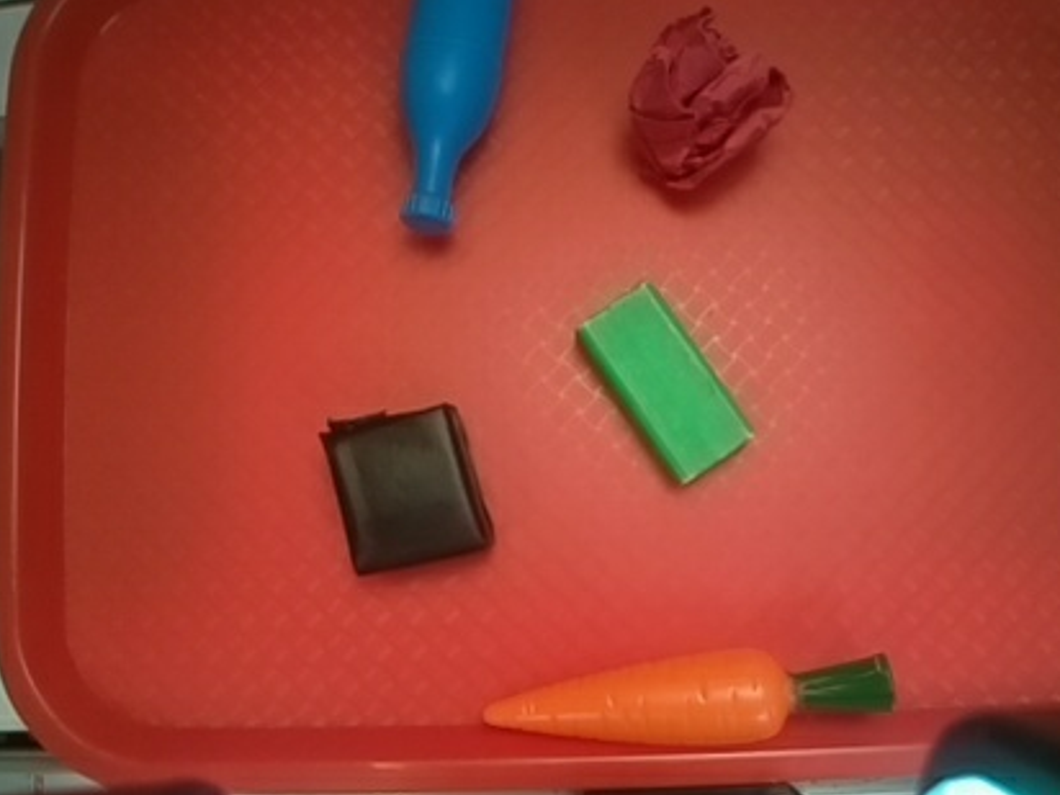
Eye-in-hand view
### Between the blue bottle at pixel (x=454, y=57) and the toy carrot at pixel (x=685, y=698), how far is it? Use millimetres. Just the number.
223

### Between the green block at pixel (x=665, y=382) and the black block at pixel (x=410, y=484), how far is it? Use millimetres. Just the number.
90

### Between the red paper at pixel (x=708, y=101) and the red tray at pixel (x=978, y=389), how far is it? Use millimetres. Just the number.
136

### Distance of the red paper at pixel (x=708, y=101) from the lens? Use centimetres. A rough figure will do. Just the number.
27

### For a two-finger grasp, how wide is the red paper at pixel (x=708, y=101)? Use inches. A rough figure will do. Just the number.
2

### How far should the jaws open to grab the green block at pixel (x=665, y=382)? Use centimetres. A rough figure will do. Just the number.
3

